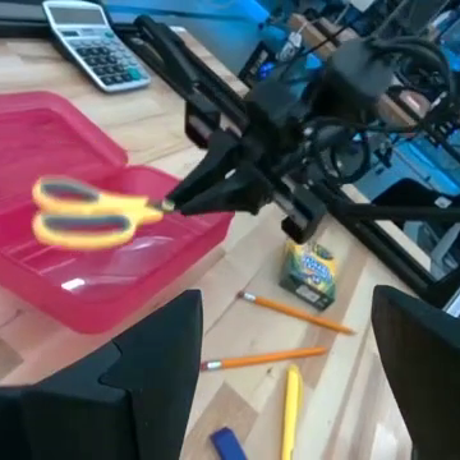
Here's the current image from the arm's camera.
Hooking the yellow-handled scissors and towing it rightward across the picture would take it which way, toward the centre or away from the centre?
toward the centre
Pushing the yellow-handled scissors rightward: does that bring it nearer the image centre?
yes
